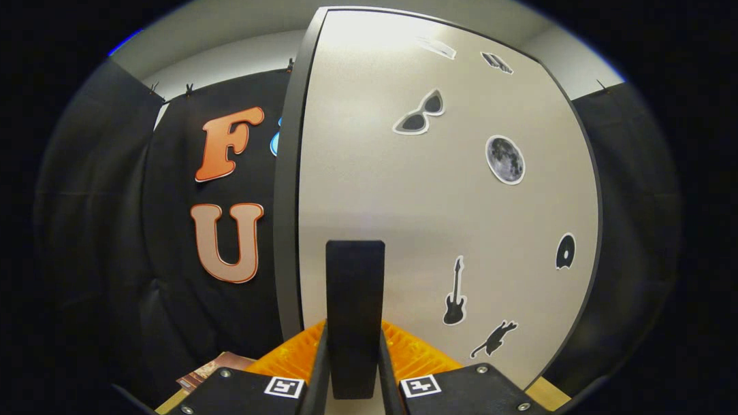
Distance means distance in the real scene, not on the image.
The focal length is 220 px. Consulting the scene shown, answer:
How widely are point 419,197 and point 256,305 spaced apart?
2.277ft

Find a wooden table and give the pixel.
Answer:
(543, 390)

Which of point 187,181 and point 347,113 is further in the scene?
point 187,181

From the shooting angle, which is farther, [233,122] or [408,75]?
[233,122]

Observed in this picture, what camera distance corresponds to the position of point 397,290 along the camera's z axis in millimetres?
142

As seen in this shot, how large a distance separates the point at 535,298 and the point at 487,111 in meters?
0.203

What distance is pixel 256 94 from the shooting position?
0.675 metres

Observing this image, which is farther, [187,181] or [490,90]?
[187,181]

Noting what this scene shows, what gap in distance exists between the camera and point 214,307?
1.897 feet

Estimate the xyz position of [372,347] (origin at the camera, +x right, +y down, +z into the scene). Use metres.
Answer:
(0.003, 0.088, 0.100)

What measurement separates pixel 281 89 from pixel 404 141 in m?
0.789

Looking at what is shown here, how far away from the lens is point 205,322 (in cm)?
56.7

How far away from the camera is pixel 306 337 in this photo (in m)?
0.102

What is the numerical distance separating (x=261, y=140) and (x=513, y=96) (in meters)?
0.701

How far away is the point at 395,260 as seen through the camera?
14.4 cm

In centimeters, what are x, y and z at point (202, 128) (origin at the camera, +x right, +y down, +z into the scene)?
(-63.5, -38.1, 63.9)

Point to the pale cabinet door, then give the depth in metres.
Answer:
(431, 207), 0.149 metres

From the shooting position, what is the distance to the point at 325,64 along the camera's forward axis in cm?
15.4

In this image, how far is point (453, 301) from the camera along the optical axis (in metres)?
0.145
